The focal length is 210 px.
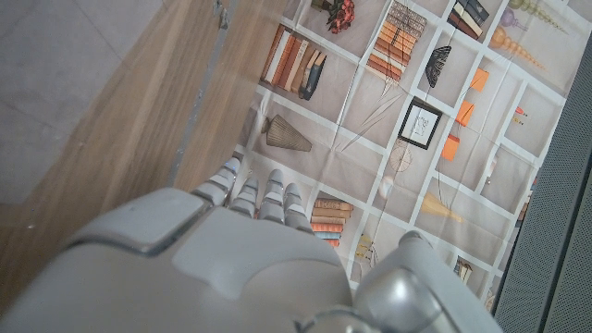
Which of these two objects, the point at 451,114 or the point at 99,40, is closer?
the point at 99,40

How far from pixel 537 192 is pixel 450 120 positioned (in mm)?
1070

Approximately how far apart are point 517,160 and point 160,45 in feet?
2.883

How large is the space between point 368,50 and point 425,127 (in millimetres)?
250

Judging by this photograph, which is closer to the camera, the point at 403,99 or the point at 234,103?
the point at 234,103

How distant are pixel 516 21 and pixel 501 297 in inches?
50.72

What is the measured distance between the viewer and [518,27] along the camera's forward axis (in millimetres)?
581

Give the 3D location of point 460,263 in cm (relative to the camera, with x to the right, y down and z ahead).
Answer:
(47.9, 24.7, 61.4)

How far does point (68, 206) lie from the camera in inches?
4.90

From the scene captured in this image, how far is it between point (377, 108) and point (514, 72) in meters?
0.419

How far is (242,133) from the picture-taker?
0.520 metres

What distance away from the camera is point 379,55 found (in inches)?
21.59

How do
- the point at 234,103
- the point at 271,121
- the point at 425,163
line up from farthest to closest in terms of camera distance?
the point at 425,163 > the point at 271,121 > the point at 234,103

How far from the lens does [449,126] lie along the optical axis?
0.581 meters

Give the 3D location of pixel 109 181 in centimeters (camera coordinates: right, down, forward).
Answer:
(-13.8, 0.5, 15.0)

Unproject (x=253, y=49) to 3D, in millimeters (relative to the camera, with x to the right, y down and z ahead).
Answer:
(-84, -210, 377)

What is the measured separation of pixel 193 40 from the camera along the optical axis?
191 mm

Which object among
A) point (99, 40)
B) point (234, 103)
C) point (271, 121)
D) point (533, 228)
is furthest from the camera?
point (533, 228)

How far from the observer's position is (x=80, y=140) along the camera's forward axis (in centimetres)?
11.8

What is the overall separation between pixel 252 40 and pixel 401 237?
1.905 feet

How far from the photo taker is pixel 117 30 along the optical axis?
0.117 meters

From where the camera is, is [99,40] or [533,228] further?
[533,228]

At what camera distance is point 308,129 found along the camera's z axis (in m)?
0.541
